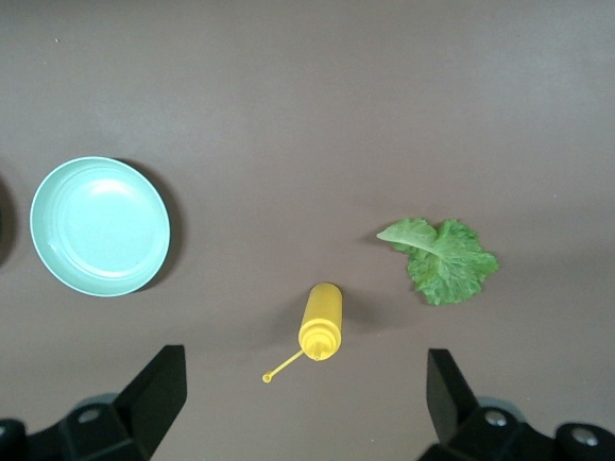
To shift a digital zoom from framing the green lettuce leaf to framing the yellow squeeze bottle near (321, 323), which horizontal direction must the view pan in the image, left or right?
Left

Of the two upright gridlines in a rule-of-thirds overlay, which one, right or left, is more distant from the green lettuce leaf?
Left

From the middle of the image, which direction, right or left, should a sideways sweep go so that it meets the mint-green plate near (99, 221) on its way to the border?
Left

